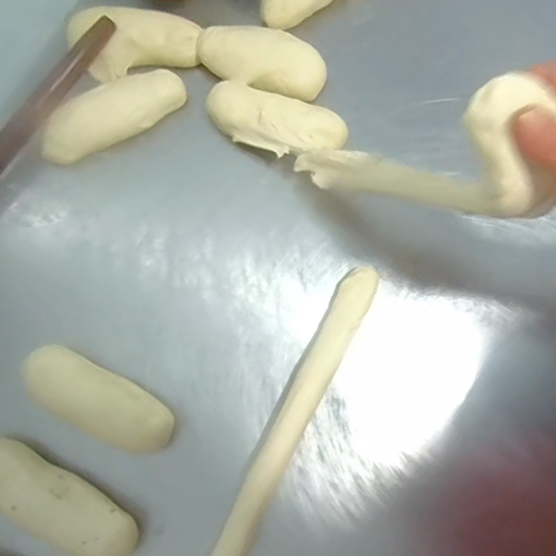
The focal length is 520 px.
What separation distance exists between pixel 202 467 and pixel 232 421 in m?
0.044

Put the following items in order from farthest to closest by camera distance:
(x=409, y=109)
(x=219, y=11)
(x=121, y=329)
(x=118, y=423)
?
(x=219, y=11) → (x=409, y=109) → (x=121, y=329) → (x=118, y=423)

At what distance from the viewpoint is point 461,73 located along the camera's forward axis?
54.0 centimetres

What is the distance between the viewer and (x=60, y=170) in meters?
0.498

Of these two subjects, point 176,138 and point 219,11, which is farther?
point 219,11

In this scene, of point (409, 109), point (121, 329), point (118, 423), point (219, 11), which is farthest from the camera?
point (219, 11)

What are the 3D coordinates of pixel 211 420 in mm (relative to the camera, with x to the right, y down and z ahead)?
(-56, 121, 446)

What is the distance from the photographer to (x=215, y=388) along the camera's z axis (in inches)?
17.70

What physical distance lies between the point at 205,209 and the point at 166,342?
0.416ft

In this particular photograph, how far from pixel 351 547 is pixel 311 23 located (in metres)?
0.488

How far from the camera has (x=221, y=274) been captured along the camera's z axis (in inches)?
18.51

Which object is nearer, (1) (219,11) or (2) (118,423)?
(2) (118,423)

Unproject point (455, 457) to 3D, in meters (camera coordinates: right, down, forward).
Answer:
(0.148, 0.149, 0.436)

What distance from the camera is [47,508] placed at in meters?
0.399

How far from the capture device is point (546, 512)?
429 mm

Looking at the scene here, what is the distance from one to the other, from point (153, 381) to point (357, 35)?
1.291 ft

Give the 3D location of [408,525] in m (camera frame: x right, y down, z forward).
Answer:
(0.105, 0.200, 0.423)

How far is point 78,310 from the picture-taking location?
484 mm

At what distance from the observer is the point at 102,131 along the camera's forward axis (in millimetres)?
489

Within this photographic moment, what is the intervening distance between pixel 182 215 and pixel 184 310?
0.298 feet

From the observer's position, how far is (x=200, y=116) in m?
0.508

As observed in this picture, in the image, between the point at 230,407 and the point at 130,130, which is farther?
the point at 130,130

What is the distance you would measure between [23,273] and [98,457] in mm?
184
